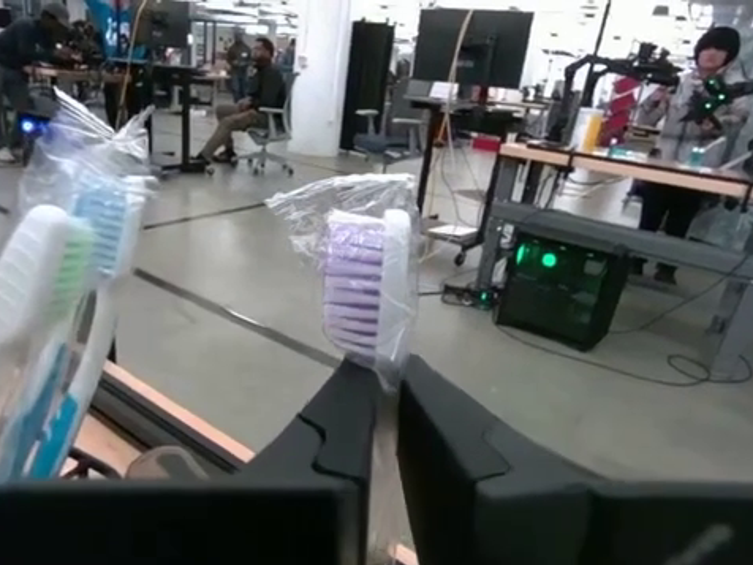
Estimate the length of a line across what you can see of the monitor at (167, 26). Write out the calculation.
True span ≈ 47.4 cm
Edge pixels: (132, 26), (190, 26)
Span in the image = 190 − 132 = 58 px
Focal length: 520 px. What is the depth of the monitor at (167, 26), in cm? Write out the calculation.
Depth = focal length × true span ÷ span in the image = 520 × 47.4 ÷ 58 = 425.0 cm
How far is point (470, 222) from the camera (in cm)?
400.9
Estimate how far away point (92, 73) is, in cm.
453.3
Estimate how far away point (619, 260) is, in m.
2.395
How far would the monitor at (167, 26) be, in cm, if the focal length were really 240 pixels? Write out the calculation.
Depth = focal length × true span ÷ span in the image = 240 × 47.4 ÷ 58 = 196.1 cm
